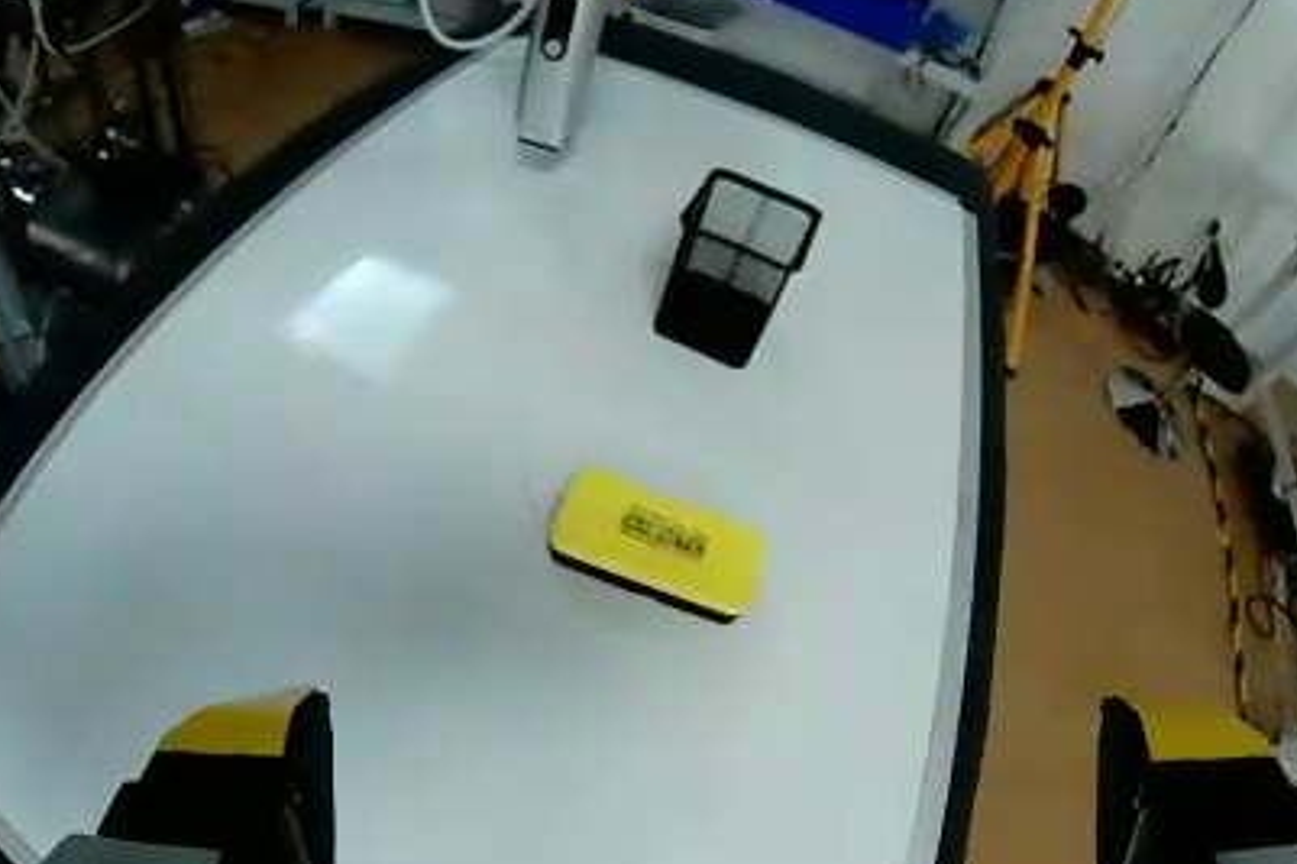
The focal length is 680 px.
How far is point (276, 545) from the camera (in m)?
0.305
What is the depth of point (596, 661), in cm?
32.3
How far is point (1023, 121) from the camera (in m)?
1.589
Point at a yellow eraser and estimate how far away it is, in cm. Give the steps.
Pixel: (680, 554)
Edge pixels: (559, 508), (759, 583)
Apparent size = √((759 - 559)² + (583 - 508)²) = 214 px
Actual size ≈ 11.0 cm
Distance = focal length × actual size / apparent size = 680 × 11.0 / 214 = 35.0 cm
